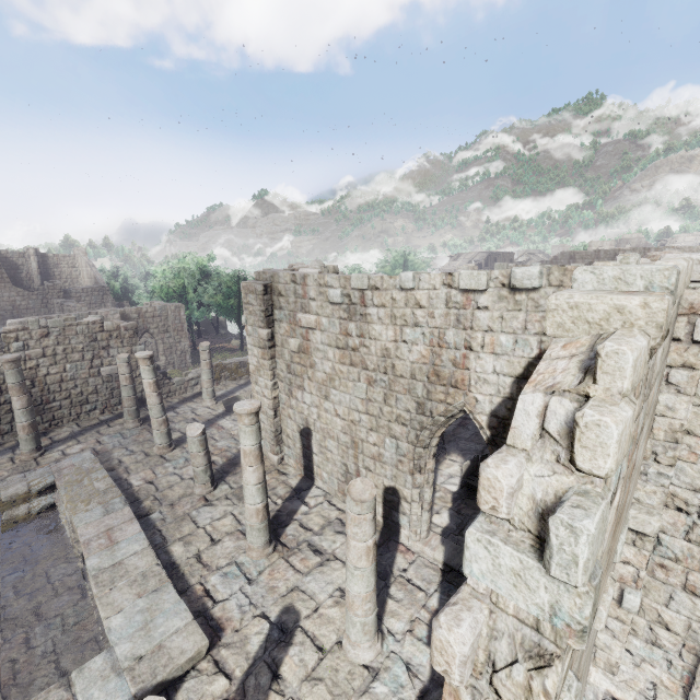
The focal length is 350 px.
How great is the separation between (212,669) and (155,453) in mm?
8876

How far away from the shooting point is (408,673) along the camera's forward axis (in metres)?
6.17

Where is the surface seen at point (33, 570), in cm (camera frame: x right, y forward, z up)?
(-784, 866, -546)

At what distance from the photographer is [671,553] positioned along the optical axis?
17.6ft

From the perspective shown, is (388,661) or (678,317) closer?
(678,317)

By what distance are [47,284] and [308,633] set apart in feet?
156

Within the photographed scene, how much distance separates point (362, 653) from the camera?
6332 mm

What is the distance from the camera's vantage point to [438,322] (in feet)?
24.6

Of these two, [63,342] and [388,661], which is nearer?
[388,661]

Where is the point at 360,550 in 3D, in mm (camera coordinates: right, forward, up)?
(174, 5867, -3364)

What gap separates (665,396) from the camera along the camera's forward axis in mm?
4871

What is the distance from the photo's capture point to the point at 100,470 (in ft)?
38.6

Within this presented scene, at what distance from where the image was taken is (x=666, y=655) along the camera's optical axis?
5648 mm

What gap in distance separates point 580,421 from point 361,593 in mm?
5536

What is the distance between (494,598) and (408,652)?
5.83 m

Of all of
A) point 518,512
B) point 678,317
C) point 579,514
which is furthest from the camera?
point 678,317

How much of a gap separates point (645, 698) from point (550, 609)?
21.5 feet

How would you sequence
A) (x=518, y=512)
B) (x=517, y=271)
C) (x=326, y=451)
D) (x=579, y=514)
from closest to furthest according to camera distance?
1. (x=579, y=514)
2. (x=518, y=512)
3. (x=517, y=271)
4. (x=326, y=451)

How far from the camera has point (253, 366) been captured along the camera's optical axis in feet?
40.8

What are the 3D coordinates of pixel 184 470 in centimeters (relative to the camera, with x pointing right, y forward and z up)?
(-585, 1236, -427)

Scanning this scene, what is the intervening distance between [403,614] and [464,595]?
20.2ft

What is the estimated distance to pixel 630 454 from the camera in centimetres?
287

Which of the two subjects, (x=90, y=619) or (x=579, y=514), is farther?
(x=90, y=619)
